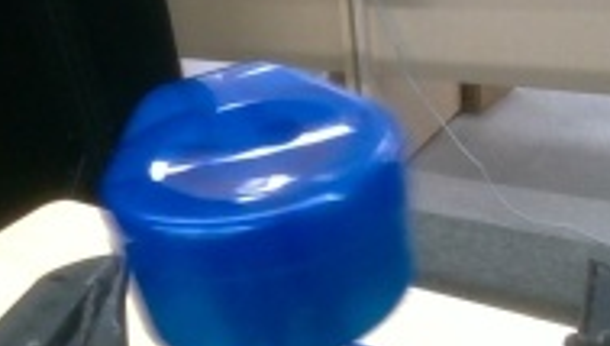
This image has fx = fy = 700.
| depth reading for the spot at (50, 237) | 0.62 m |
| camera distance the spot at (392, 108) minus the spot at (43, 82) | 0.32 m |
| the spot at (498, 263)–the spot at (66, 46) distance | 1.03 m |
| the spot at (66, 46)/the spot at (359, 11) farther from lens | The spot at (359, 11) |
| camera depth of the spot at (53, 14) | 1.43 m |
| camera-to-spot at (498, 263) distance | 1.54 m |
